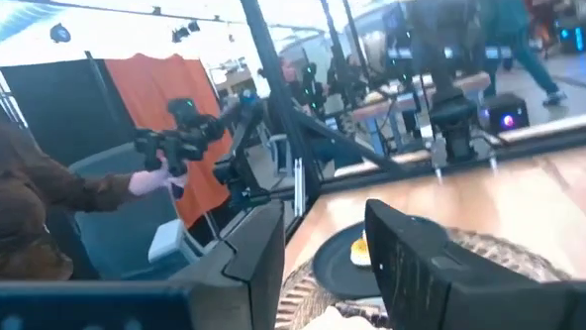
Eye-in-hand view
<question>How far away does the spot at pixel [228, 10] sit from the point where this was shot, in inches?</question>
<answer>164 inches.</answer>
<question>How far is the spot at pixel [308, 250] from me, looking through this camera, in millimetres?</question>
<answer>586 millimetres.</answer>
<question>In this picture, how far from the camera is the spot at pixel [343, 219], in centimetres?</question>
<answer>66 centimetres.</answer>
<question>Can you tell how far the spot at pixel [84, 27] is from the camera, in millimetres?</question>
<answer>3370 millimetres.</answer>
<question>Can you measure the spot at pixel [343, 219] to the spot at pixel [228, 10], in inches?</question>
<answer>166 inches.</answer>
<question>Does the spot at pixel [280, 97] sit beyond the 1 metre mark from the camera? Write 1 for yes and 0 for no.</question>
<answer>0</answer>
